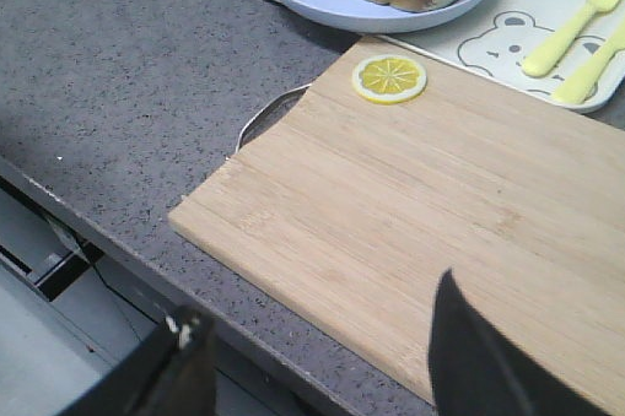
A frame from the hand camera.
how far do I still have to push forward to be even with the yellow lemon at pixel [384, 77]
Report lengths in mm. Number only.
374
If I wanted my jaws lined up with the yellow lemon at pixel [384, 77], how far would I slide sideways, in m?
0.056 right
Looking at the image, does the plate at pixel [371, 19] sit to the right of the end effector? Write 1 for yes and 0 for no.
1
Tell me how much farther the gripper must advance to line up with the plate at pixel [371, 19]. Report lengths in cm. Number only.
40.6
